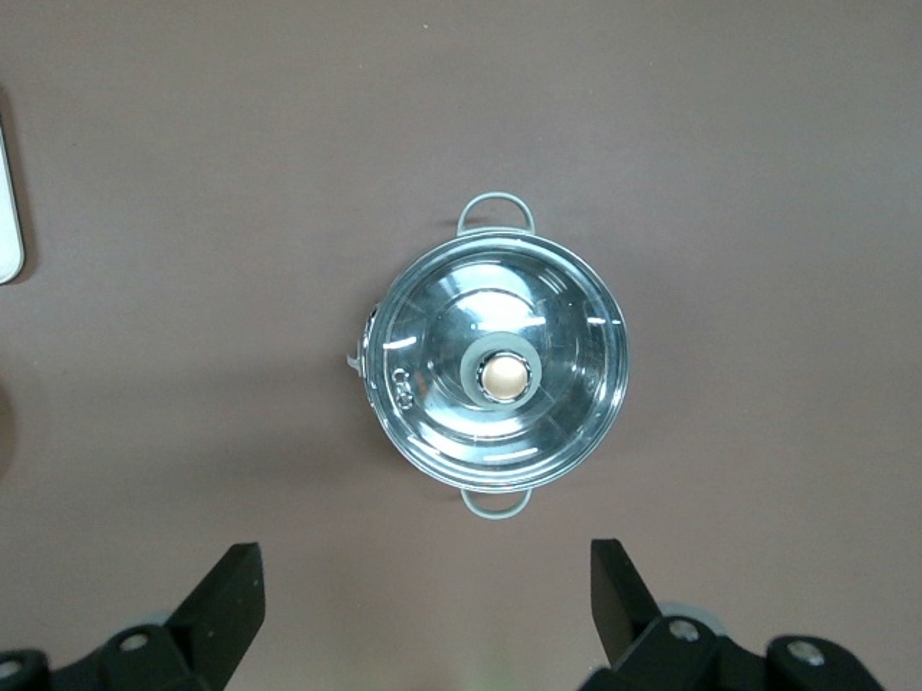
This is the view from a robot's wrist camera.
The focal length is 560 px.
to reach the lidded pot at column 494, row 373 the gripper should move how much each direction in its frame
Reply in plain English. 3.8 cm to the right, 0.4 cm up and 29.5 cm forward, relative to the hand.
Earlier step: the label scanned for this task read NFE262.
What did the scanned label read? The scanned label read NFE262.
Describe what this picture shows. A round pot with a clear lid and two loop handles sits on a plain brownish-grey surface, with black gripper fingers at the bottom and part of a white object at the left edge.
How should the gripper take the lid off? Grip the round knob in the middle and lift it straight up gently.
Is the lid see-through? Yes, it is.
